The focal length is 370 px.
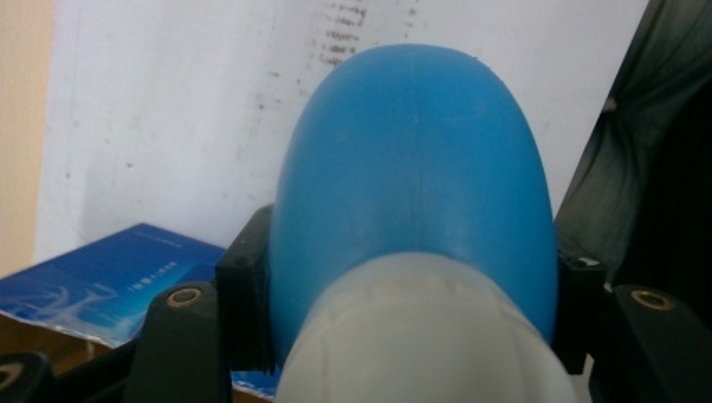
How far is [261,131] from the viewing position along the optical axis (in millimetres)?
345

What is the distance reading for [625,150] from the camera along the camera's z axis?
35.9 cm

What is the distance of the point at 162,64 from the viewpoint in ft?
1.11

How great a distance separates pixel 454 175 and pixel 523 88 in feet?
0.96

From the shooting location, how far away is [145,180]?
0.37 meters

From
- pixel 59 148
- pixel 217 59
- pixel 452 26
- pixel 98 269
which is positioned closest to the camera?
pixel 98 269

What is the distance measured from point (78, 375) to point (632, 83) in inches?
17.31

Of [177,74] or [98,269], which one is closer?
[98,269]

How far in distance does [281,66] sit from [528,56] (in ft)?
0.71

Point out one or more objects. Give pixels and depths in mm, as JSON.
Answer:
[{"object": "bottle", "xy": [415, 193], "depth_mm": 72}]

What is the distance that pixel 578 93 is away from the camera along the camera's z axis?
1.040 ft

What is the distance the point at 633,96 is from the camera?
345 mm

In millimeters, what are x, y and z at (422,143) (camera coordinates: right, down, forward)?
(13, -12, 74)

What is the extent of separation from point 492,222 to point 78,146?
1.404 ft

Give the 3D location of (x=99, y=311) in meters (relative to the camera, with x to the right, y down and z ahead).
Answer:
(-0.163, 0.070, 0.230)

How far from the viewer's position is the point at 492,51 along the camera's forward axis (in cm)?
31.5

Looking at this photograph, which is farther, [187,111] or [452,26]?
[187,111]

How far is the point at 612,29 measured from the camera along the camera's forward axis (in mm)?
305
